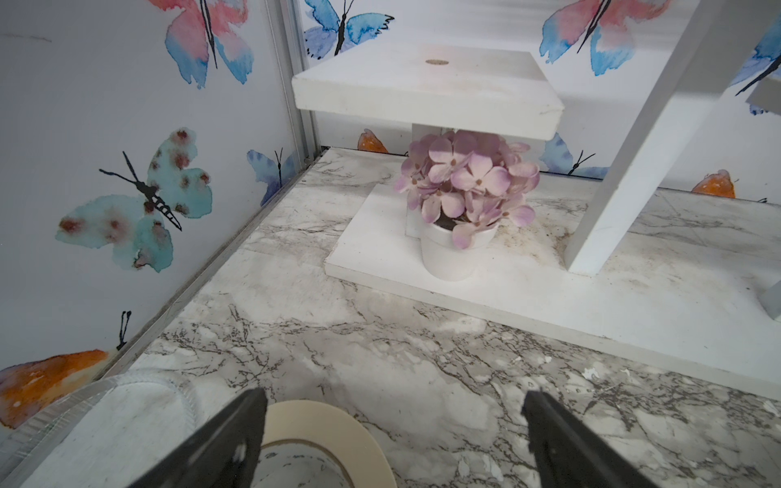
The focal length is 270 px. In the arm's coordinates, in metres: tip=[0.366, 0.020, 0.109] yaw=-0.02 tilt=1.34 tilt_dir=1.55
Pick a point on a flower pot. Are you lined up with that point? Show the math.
Flower pot: pixel (451, 263)
Going straight down, the gripper lands at: (391, 463)
Gap right in the image ~ 0.049 m
Gap up in the image ~ 0.126 m
Image right, in the arm's axes = (cos(yaw), sin(yaw)) = (cos(-0.02), sin(-0.02)) = (1.000, -0.020)
Image up, in the arm's axes = (-sin(yaw), cos(yaw)) = (0.020, 1.000)
Move = gap right * image right + gap up * image up = 0.049 * (1.000, -0.020) + 0.126 * (0.020, 1.000) = (0.052, 0.125) m
Target = tip + move = (0.366, 0.020) + (0.052, 0.125) = (0.418, 0.145) m
Distance to move = sqrt(0.052**2 + 0.125**2) = 0.135 m
Lined up (within 0.02 m)? 0.135 >= 0.02, so no
